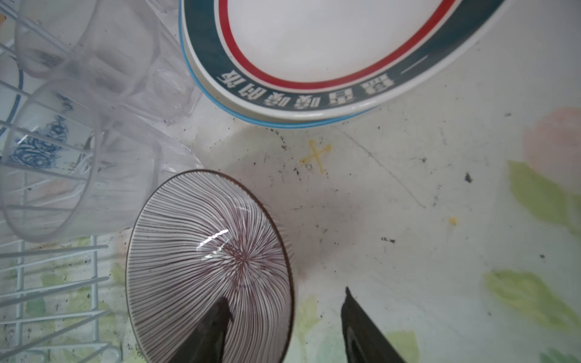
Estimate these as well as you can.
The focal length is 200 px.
Taken left-right from the claw, the bowl at (196, 222) is located 5.6 centimeters left.
The distance from the fingertips to the teal-and-red-rimmed white plate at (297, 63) is 13.5 centimeters.
Measured along the approach axis, the fingertips are short of the bowl at (196, 222) by 5.0 centimeters.
In image space, the end effector points at the bowl at (196, 222) after moving up.
